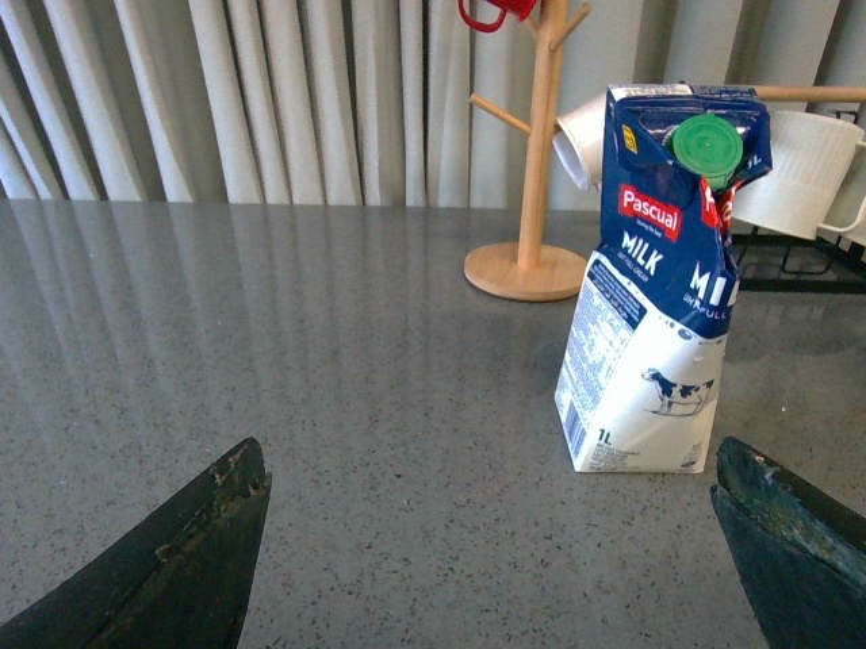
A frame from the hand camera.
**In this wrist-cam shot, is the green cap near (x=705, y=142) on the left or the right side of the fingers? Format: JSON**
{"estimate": "right"}

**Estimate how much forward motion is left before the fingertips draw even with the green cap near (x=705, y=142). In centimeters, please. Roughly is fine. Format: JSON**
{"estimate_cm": 16}

